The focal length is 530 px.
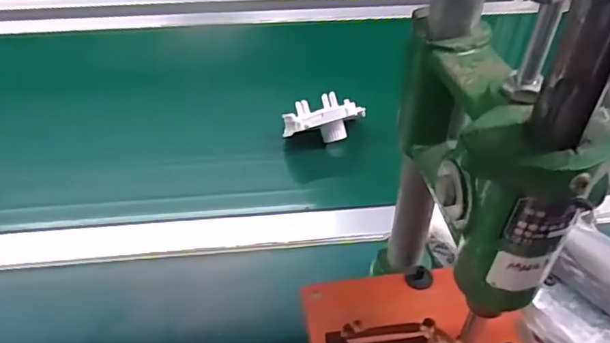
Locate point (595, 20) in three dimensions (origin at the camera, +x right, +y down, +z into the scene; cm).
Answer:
(9.8, -5.1, 17.5)

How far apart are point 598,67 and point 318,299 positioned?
25.5 cm

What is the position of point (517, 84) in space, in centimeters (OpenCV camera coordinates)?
(9.3, -3.8, 22.8)

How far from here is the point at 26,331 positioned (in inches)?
16.97

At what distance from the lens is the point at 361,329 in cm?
37.0

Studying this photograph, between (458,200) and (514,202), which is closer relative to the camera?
(514,202)

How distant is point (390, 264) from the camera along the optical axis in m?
0.431

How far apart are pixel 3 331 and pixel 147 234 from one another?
137mm

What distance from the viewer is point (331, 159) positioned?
601mm

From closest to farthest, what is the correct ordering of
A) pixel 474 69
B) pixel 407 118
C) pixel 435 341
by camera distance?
pixel 474 69 < pixel 407 118 < pixel 435 341

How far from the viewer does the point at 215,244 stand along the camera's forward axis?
0.501 metres

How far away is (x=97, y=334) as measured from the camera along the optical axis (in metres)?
0.424

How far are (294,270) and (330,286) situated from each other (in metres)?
0.090

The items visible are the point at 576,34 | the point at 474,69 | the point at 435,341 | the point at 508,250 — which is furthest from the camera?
the point at 435,341

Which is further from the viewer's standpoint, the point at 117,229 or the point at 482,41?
the point at 117,229

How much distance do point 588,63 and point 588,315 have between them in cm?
34.5

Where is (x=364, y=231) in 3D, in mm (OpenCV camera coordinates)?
(57, 58, 509)

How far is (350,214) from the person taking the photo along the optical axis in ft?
1.725

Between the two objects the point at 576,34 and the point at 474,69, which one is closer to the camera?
the point at 576,34

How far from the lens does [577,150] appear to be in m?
0.207

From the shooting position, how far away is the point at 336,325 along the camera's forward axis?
368mm

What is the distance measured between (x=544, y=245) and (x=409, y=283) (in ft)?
0.555

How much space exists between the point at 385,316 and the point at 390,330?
0.010m
